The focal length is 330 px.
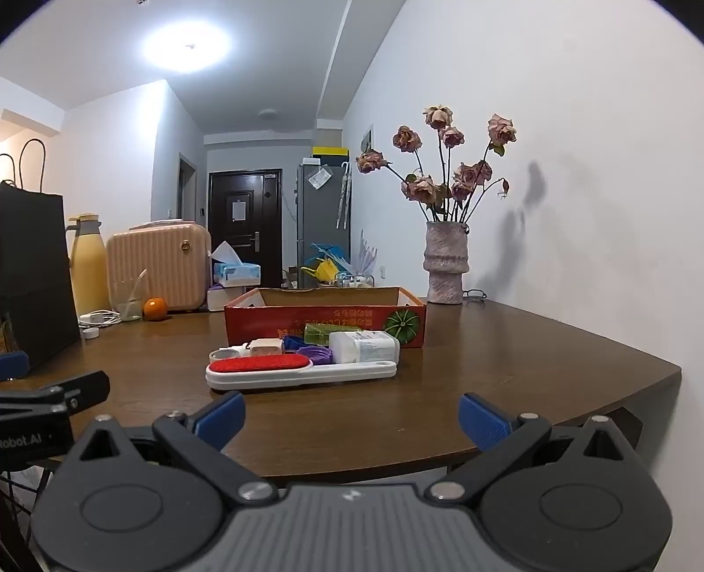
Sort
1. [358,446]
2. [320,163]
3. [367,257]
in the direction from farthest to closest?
[320,163]
[367,257]
[358,446]

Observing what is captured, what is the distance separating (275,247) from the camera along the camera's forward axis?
16.271 feet

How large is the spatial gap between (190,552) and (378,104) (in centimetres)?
272.1

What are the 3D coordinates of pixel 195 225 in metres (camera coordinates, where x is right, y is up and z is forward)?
(-0.425, 0.247, 0.783)

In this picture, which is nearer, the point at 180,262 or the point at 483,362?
the point at 483,362

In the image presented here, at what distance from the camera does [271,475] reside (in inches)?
8.83

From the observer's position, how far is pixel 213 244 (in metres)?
4.723

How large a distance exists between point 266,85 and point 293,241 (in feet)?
8.409

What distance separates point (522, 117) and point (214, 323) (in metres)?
1.012

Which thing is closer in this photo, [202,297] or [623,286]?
[623,286]

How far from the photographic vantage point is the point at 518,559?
1.38 inches

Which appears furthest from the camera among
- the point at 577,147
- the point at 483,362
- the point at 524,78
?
the point at 524,78

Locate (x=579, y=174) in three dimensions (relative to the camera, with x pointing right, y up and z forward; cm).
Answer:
(53.5, 34.0, 58.6)

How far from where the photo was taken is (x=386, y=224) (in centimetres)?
219.9

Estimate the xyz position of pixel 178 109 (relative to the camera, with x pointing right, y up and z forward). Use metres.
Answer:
(-2.018, 2.400, 2.809)

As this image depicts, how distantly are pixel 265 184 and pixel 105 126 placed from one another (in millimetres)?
2814

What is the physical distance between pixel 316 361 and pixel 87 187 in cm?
341.1

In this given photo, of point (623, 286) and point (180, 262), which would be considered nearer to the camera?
point (623, 286)

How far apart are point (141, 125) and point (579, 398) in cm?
360.6

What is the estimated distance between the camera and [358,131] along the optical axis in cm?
277.9

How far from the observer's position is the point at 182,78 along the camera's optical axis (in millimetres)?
2308

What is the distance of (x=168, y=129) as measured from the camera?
103.93 inches

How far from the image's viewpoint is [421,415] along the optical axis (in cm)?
31.9
